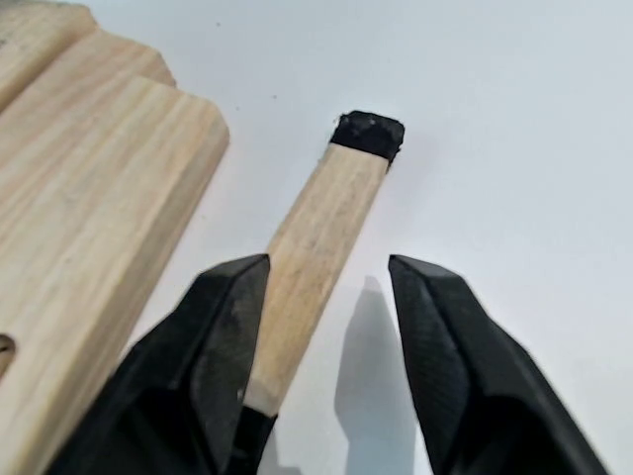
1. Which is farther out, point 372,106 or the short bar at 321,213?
point 372,106
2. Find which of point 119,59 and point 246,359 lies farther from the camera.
point 119,59
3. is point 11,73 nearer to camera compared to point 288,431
No
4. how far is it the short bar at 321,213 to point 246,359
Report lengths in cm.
5.7
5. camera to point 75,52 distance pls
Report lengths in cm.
12.1
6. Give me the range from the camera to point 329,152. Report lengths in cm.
12.3
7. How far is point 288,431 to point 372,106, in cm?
13.8
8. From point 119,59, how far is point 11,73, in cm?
3.9
